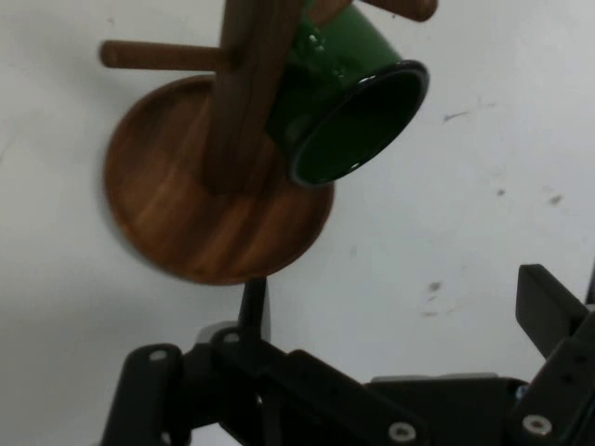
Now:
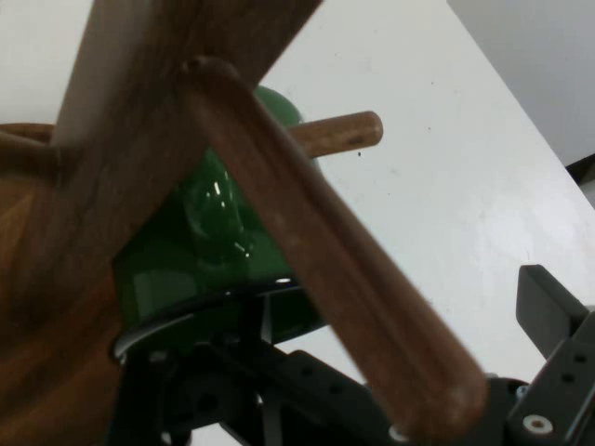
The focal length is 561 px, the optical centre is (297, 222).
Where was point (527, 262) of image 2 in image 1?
[565, 50]
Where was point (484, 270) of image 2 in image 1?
[529, 70]
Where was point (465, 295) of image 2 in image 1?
[519, 94]
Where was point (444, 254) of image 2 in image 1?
[490, 69]
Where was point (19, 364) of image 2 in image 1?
[234, 224]
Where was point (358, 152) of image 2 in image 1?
[390, 20]
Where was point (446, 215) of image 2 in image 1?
[481, 39]
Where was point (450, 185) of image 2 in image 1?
[476, 14]
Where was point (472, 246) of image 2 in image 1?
[512, 55]
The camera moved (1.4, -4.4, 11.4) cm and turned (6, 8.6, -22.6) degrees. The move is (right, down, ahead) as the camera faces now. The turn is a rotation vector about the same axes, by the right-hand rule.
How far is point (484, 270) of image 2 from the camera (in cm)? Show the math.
In image 1: (529, 70)
Lens distortion: small
Corrected for the turn = (529, 70) rotated by (-6, -8.6, 22.6) degrees = (461, 214)
Shift in y = 214 − 270 = -56 px
Pixels from centre = 214 − 222 = -8 px
Depth = (focal length × move down − pixels from centre × move ahead) / shift = (561 × (-4.4) − (-8) × 11.4) / (-56) = (-2468.4 − (-91.2)) / (-56) = -2377.2 / (-56) = 42.4 cm
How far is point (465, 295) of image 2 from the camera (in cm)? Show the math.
In image 1: (519, 94)
Lens distortion: small
Corrected for the turn = (519, 94) rotated by (-6, -8.6, 22.6) degrees = (445, 231)
Shift in y = 231 − 295 = -64 px
Pixels from centre = 231 − 222 = 9 px
Depth = (focal length × move down − pixels from centre × move ahead) / shift = (561 × (-4.4) − 9 × 11.4) / (-64) = (-2468.4 − 102.6) / (-64) = -2571 / (-64) = 40.2 cm
